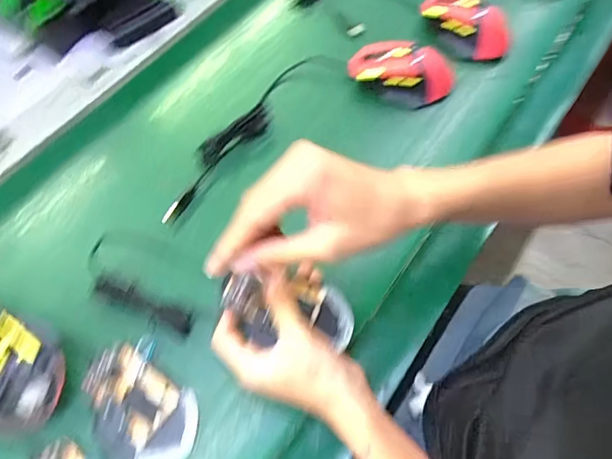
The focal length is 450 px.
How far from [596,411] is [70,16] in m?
0.667

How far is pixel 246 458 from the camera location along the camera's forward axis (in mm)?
360

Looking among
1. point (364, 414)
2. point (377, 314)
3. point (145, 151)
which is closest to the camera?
point (364, 414)

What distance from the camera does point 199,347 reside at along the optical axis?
1.328 feet

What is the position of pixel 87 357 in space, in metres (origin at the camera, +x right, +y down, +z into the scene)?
(-0.194, 0.114, 0.401)

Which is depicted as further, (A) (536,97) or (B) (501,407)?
(A) (536,97)

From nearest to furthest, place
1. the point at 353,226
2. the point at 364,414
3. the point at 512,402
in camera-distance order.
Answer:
1. the point at 353,226
2. the point at 364,414
3. the point at 512,402

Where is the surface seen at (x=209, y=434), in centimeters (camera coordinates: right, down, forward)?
(-7.9, 16.8, 37.0)

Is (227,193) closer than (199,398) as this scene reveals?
No

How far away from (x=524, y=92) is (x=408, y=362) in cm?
37.6

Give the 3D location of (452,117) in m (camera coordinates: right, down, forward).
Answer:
(0.178, -0.136, 0.549)

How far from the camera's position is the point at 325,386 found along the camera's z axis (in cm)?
33.4

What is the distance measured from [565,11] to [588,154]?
0.419 meters

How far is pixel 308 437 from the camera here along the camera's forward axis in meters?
0.366

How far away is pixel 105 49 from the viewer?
1.796 feet

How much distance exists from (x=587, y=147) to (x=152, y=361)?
0.417 metres

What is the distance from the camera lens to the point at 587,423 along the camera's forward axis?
0.310m

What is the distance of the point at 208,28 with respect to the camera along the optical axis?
1.058 metres

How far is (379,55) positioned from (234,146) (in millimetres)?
201

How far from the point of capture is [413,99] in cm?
53.1

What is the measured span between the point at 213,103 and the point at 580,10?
1.998ft

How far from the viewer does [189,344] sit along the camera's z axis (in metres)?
0.409

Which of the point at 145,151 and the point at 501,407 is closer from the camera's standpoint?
the point at 501,407
